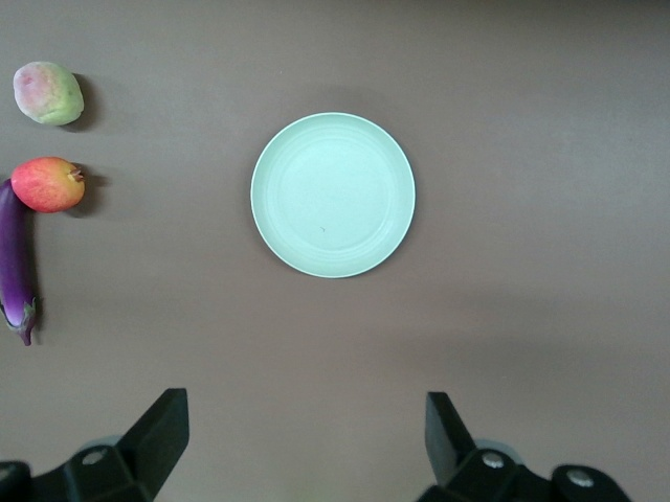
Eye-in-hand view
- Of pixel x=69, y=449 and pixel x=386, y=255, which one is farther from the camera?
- Pixel x=69, y=449 lies farther out.
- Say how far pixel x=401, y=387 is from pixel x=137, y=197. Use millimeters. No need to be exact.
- ~493 millimeters
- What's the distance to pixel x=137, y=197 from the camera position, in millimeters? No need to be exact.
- Somewhere near 593 millimeters.
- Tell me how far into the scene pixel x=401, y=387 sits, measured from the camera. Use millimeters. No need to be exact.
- About 633 millimeters.
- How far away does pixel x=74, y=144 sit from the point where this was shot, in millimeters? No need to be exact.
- Pixel x=74, y=144 sits about 582 millimeters away.
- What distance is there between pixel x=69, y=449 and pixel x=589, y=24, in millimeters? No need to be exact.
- About 1015 millimeters apart.
